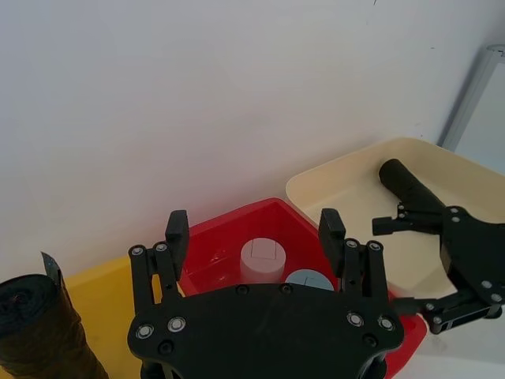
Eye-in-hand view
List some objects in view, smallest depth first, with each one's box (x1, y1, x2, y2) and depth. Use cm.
black plastic bag roll: [0, 253, 108, 379]; 19.2 cm
light blue round lid: [286, 269, 334, 291]; 31.9 cm
yellow plastic bin: [65, 257, 141, 379]; 33.9 cm
red plastic bin: [181, 198, 427, 378]; 42.9 cm
beige plastic bin: [286, 138, 505, 298]; 58.2 cm
black plastic bag roll: [379, 159, 445, 212]; 58.5 cm

